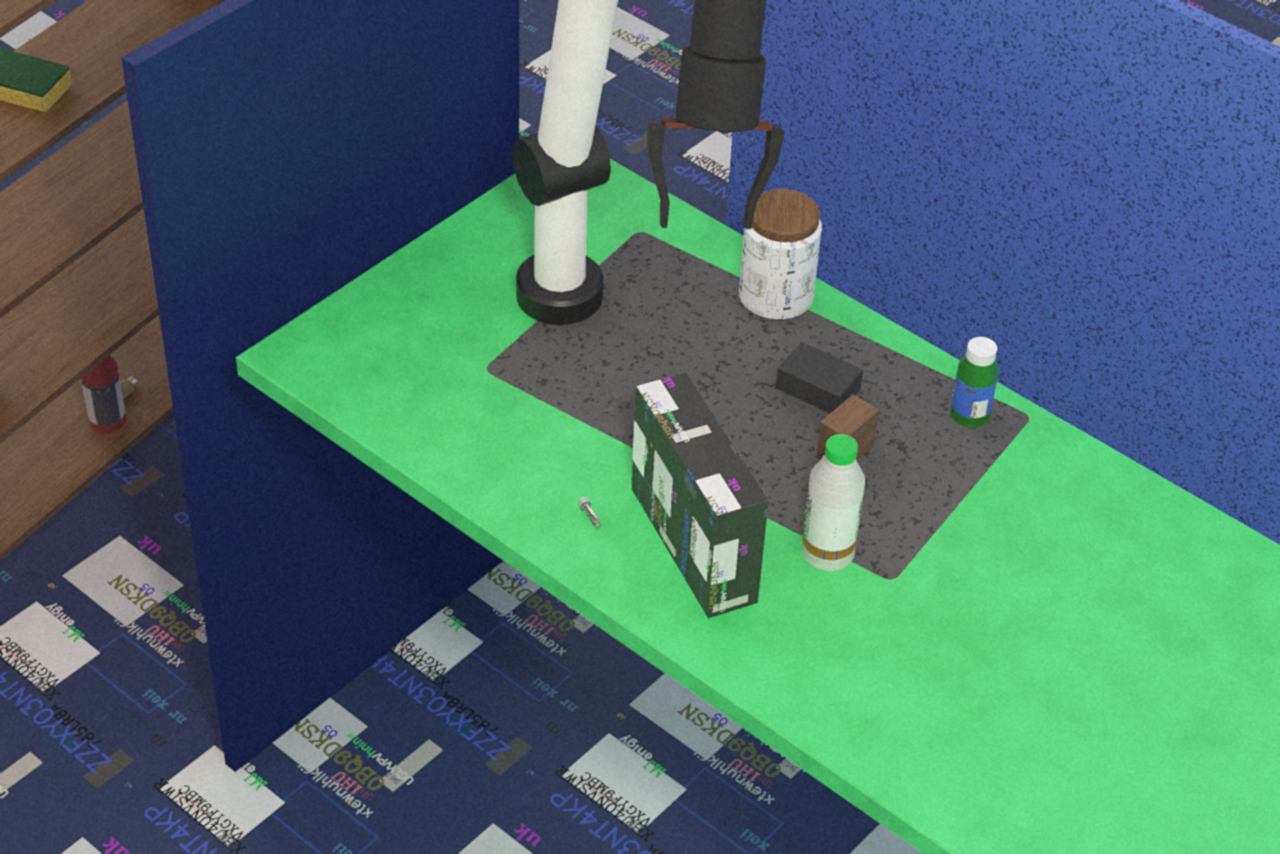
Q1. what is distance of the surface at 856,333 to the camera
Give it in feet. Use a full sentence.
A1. The surface at 856,333 has a depth from the camera of 8.5 ft.

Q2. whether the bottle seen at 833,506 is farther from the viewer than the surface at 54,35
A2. No.

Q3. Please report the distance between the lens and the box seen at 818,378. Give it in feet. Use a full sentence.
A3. Seen from the camera, the box seen at 818,378 lies at a depth of 8.2 ft.

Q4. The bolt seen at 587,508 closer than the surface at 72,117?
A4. Yes.

